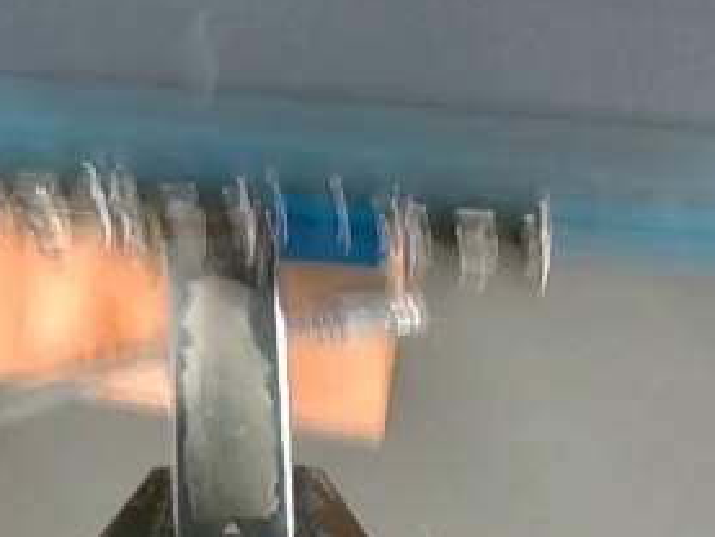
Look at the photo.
From the camera's point of view, which is nearer: the spot at pixel (520, 471) or the spot at pixel (223, 63)?
(A) the spot at pixel (223, 63) (B) the spot at pixel (520, 471)
A
Determine whether the spot at pixel (398, 409) is positioned farther from the camera than the spot at pixel (99, 109).
(A) No (B) Yes
B
Quick one: depth of the spot at pixel (533, 303)?
(A) 7.2 inches (B) 15.5 inches
B
Distance between the spot at pixel (533, 303) and the spot at pixel (246, 499) please
(A) 11.3 inches (B) 6.1 inches (C) 21.2 inches (D) 3.2 inches
A
Let me know the depth of the spot at pixel (380, 484).
(A) 32.8 inches (B) 15.1 inches (C) 6.9 inches
B
how far is the spot at pixel (99, 109) from the spot at pixel (520, 471) in real life
(A) 4.3 inches (B) 2.5 inches (C) 7.4 inches (D) 12.5 inches
D
If you measured straight from the spot at pixel (398, 409) to the spot at pixel (380, 484) with a ruler, what would you get?
(A) 2.1 inches (B) 1.2 inches
B
Find the distance between the spot at pixel (246, 499) and the camera.
(A) 20.7 inches (B) 9.8 inches (C) 4.6 inches
C
